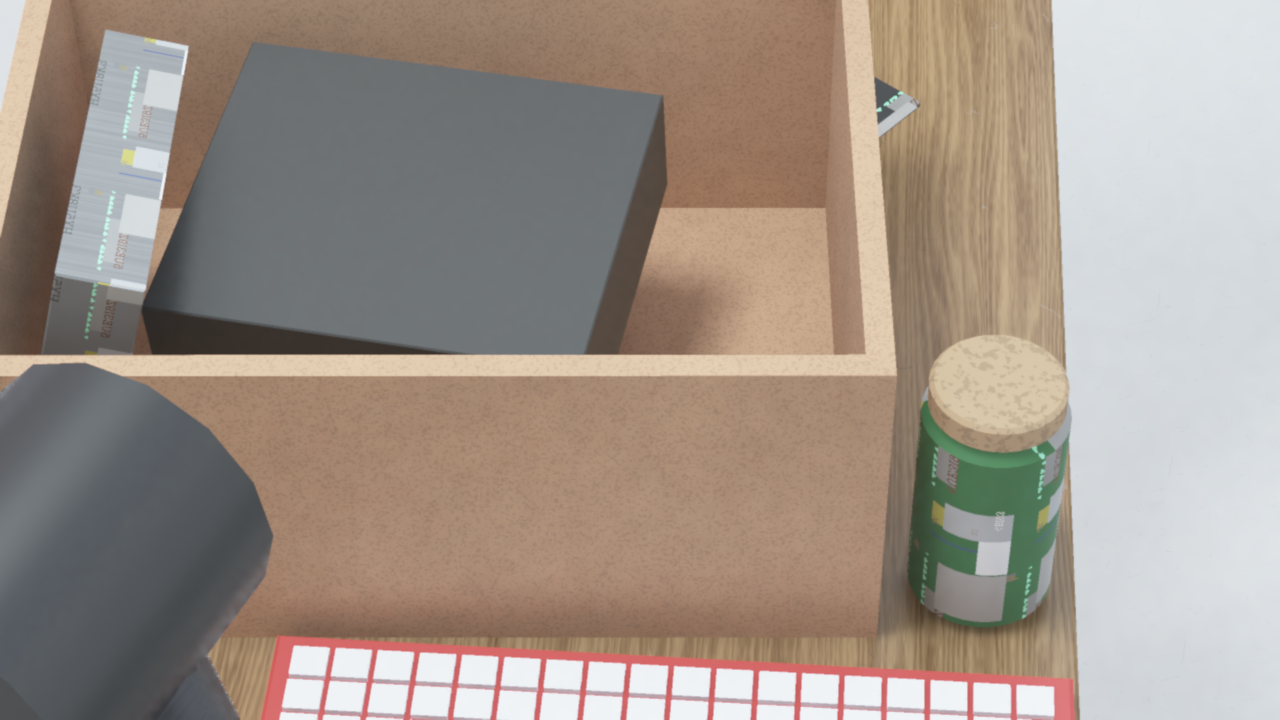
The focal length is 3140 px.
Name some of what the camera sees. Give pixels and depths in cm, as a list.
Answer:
- jar (988, 480): 135.9 cm

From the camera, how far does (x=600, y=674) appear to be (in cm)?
139.5

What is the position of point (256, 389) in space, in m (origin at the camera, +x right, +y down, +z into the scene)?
(-0.161, 0.012, 1.318)

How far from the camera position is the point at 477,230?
142.4 centimetres

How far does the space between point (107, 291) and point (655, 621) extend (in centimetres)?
29.0

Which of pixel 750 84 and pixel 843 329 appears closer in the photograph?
pixel 843 329

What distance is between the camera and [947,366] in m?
1.368

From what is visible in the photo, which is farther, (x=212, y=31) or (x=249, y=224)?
(x=212, y=31)

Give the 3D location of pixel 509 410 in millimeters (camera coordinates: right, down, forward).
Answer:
(-55, 21, 1327)

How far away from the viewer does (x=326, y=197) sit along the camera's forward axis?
1.441 meters

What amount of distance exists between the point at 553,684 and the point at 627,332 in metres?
0.239

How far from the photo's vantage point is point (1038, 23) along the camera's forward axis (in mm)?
1744

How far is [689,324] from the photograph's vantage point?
5.157ft

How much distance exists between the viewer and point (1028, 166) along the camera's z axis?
1.659 metres

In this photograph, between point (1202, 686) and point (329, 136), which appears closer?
point (329, 136)

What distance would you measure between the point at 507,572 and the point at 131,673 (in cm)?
51.6

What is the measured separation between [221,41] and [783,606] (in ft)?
1.336

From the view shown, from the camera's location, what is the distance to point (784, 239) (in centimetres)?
161.6
